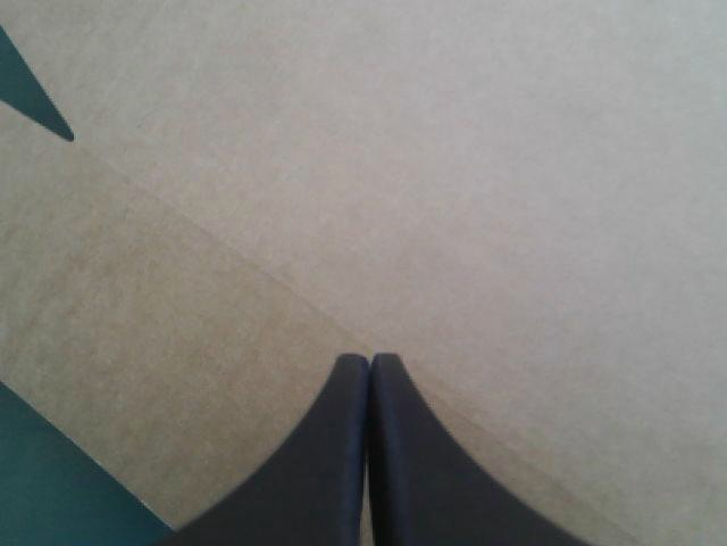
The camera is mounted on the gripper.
What distance is the point at (523,527) from the camera at?
Answer:
6.3 centimetres.
From the camera, how far is the point at (362,396)?
Answer:
9.8 centimetres.
I'm trying to figure out if the point at (323,522) or the point at (327,428) is closer to the camera. Which?
Answer:
The point at (323,522).
If I'm looking through this camera, how far away is the point at (456,465)?
Answer:
7.8 centimetres.
For this image, determine the depth of the point at (261,498).
Answer:
6.8 centimetres.
If I'm looking through this camera, how far away is the point at (393,484)?
Answer:
7.3 centimetres.
